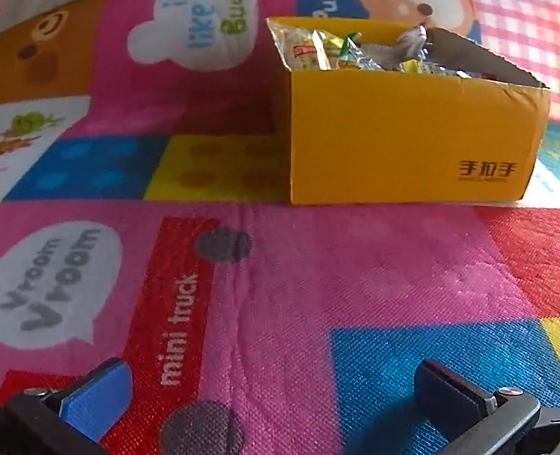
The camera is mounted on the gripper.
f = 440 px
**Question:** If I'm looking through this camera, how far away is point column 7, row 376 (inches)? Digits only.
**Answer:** 5.8

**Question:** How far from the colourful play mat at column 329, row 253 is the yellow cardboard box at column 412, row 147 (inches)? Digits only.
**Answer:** 3.0

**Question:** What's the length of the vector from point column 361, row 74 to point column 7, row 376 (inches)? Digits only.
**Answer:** 8.2

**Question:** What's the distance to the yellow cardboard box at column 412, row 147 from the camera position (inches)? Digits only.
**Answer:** 8.8

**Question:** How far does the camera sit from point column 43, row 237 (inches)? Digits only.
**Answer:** 8.5

